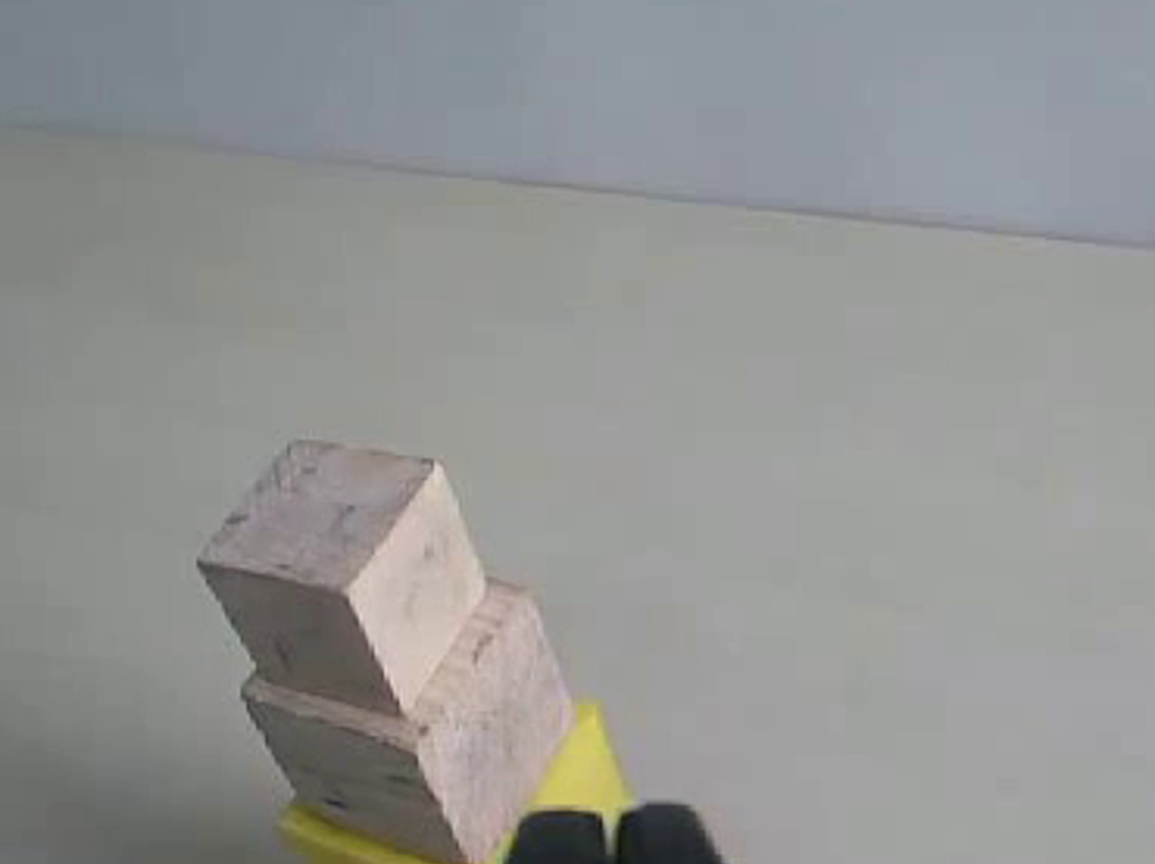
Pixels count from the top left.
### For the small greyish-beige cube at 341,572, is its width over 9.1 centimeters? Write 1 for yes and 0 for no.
0

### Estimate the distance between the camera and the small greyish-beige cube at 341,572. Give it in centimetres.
~31.0 centimeters

